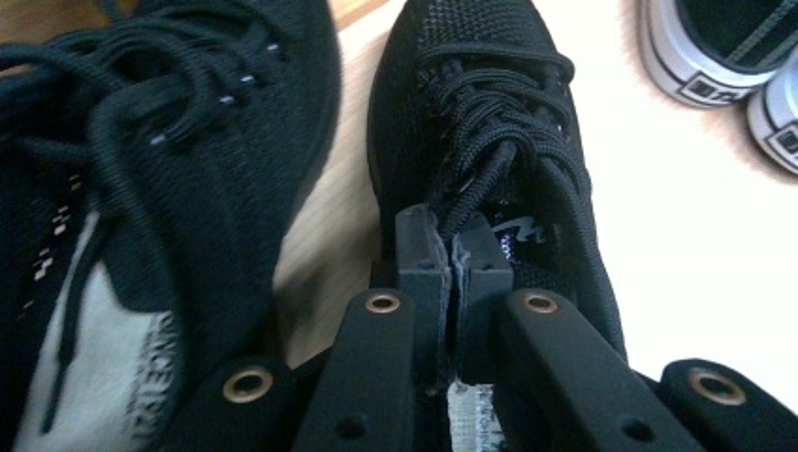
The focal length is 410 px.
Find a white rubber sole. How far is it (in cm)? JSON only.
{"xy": [702, 83], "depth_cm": 22.0}
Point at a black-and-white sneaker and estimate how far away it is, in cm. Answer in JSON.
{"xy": [716, 42], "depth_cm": 20.7}
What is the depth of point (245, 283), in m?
0.126
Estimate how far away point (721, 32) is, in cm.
20.4
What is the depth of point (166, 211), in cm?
10.3
